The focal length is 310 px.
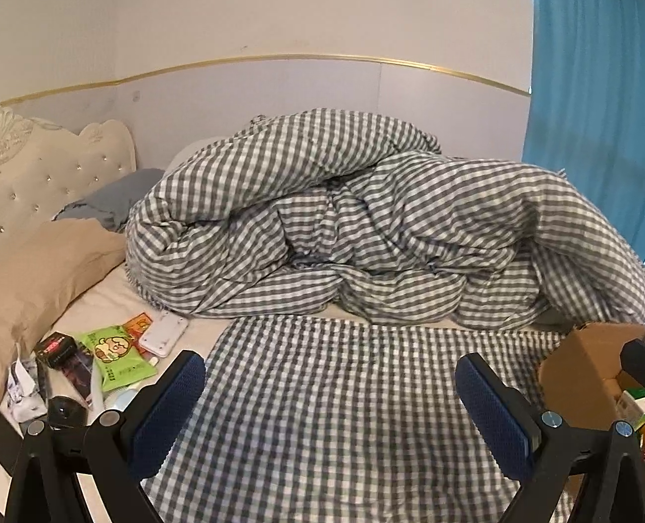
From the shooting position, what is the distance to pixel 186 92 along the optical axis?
119.7cm

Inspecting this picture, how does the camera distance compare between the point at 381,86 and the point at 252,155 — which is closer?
the point at 252,155

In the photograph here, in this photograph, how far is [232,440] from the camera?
1.178ft

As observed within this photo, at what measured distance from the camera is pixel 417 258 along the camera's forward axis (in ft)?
1.825

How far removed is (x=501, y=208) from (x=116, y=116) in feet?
5.813

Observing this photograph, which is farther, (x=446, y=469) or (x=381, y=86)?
(x=381, y=86)

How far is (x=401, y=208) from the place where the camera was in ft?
1.681

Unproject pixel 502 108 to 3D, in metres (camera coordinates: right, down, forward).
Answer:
(0.813, -0.704, 1.088)

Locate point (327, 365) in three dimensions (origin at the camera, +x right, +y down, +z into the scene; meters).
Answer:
(0.008, 0.176, 0.502)

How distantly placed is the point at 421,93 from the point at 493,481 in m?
1.338

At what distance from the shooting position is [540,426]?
0.061 meters

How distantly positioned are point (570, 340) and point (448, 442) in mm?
247

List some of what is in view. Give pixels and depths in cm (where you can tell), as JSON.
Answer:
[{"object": "beige pillow", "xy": [19, 290]}, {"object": "tufted cream headboard", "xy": [19, 191]}, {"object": "black-and-red packet", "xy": [55, 348]}, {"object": "green-and-white carton", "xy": [640, 406]}, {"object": "green snack packet", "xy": [116, 357], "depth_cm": 40.7}, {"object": "bunched checked duvet", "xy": [390, 236], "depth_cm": 53.8}]

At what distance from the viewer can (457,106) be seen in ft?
3.697

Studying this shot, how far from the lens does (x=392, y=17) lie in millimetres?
959

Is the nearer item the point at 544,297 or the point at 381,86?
the point at 544,297

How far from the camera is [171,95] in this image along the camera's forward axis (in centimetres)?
120.3

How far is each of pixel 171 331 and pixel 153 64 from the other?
138.2cm
